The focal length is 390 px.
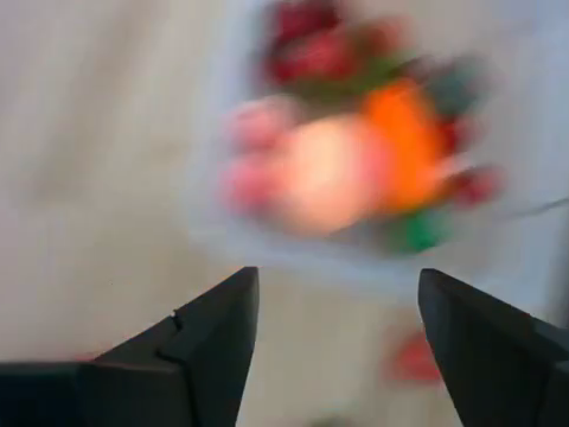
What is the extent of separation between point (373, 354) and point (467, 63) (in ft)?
0.702

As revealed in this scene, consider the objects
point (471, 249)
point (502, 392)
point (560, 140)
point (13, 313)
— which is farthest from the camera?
point (560, 140)

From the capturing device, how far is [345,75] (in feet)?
0.745

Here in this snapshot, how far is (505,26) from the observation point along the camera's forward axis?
0.939 feet

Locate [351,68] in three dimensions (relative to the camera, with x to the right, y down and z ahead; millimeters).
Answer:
(40, -87, 228)

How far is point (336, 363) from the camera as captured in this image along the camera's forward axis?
0.759ft

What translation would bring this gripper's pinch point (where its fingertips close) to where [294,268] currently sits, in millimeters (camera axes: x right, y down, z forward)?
(-10, 12, 118)

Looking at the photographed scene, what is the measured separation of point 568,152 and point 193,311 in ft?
1.109

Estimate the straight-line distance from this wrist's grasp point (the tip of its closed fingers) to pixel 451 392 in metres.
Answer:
0.038

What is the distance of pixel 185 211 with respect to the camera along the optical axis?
212 millimetres

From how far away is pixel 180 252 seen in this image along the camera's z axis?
0.207 metres

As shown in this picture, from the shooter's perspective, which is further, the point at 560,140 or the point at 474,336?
the point at 560,140

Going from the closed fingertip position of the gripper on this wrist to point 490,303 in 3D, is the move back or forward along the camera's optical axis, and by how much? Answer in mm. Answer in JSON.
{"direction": "back", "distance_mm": 29}

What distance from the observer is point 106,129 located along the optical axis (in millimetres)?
206

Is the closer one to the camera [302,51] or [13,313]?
[13,313]

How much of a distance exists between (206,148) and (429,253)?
0.156m

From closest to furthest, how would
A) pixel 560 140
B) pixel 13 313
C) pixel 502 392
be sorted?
pixel 502 392
pixel 13 313
pixel 560 140

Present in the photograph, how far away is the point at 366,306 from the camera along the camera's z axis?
244mm

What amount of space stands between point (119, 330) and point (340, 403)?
0.135 m

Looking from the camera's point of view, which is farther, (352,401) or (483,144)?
(483,144)

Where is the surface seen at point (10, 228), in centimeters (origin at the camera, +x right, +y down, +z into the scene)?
(-12.8, 0.7, 18.5)

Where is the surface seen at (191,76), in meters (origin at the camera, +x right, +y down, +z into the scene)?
(-0.053, -0.078, 0.223)

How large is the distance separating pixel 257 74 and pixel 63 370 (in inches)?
8.53

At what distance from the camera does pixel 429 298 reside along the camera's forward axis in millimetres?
96

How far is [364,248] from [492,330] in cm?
17.3

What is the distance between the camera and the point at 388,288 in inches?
9.70

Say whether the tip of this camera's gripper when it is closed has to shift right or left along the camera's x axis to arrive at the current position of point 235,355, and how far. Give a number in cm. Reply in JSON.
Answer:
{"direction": "left", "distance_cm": 2.7}
